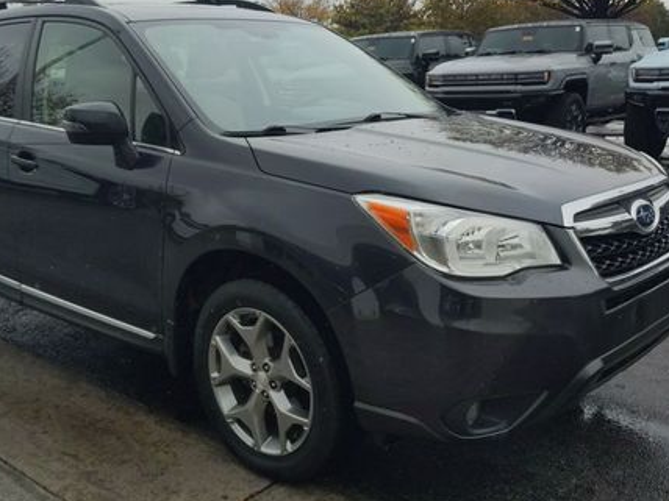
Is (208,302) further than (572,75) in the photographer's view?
No

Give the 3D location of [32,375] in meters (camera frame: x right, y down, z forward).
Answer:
(-1.52, 0.63, 4.08)

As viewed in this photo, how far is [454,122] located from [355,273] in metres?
1.46

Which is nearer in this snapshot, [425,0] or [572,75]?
[572,75]

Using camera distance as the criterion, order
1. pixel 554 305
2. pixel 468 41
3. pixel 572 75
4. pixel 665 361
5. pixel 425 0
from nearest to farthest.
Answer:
pixel 554 305
pixel 665 361
pixel 572 75
pixel 468 41
pixel 425 0

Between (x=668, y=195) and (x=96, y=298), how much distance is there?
2412 mm

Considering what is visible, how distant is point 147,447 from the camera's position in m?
3.32

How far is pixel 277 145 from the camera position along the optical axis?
3.01 meters

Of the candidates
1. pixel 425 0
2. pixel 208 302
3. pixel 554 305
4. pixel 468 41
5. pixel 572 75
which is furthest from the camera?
pixel 425 0

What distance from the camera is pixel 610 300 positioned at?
270 centimetres

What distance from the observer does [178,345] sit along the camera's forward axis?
129 inches

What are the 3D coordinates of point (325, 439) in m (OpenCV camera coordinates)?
(-0.03, 0.64, 2.84)

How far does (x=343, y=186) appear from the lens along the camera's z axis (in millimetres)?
2748

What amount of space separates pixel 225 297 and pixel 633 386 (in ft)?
6.74

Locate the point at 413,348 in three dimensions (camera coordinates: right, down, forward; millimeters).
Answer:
(242, 304, 2581)

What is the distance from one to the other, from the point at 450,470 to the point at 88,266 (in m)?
1.74

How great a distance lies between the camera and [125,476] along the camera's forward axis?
3.07 m

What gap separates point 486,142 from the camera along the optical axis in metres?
3.35

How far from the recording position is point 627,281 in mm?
2807

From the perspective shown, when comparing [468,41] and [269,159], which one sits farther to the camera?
[468,41]

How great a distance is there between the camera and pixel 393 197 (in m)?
2.68

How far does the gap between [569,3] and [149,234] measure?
20.7 meters

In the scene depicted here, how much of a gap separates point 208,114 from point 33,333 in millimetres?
2192
